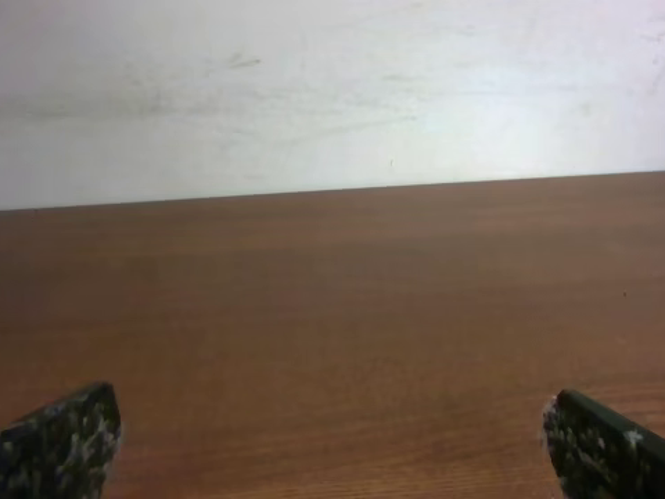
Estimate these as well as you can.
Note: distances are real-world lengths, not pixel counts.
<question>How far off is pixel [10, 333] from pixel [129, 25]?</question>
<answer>Roughly 0.355 m.</answer>
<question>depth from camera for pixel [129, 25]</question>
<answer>The depth is 0.517 m.</answer>
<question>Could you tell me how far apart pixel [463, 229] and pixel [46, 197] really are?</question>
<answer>About 0.547 m, straight-line.</answer>
